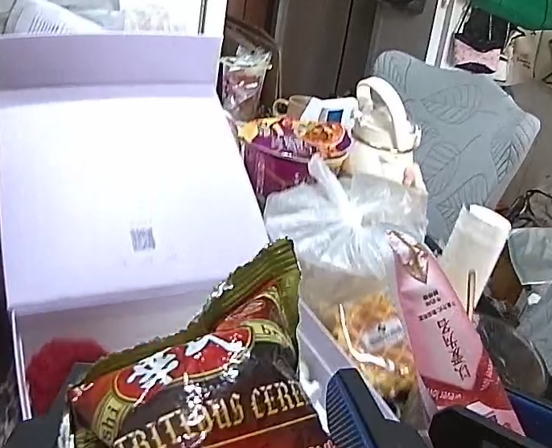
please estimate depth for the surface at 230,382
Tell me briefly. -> Seen from the camera, the surface at 230,382 lies at a depth of 0.080 m.
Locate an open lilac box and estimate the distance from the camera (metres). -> 125,202, 0.394 m
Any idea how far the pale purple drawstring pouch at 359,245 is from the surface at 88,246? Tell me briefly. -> I can't find the pale purple drawstring pouch in this picture.
